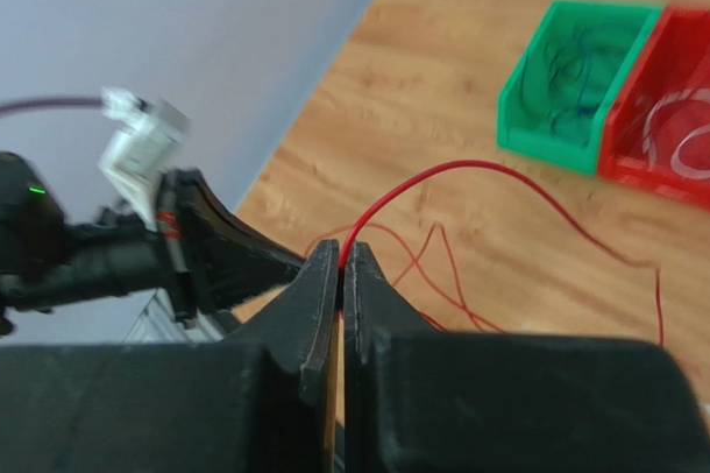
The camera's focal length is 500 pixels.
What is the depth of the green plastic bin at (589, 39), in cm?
54.8
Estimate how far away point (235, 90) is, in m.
0.861
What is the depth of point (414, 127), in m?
0.732
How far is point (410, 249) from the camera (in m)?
0.648
